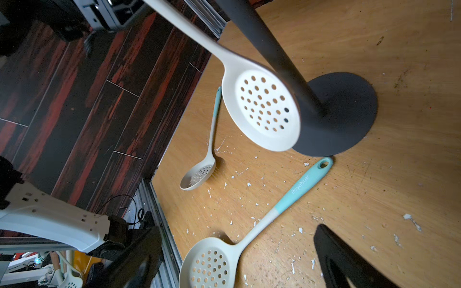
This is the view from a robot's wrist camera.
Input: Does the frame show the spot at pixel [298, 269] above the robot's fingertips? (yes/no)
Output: No
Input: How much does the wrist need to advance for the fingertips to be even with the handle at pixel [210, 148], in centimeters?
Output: 32.4 centimeters
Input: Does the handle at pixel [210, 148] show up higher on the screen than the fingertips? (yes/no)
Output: Yes
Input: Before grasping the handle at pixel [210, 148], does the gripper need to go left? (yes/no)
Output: Yes
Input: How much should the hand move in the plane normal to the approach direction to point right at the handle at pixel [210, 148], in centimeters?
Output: Left by 6.5 centimeters; down by 12.2 centimeters
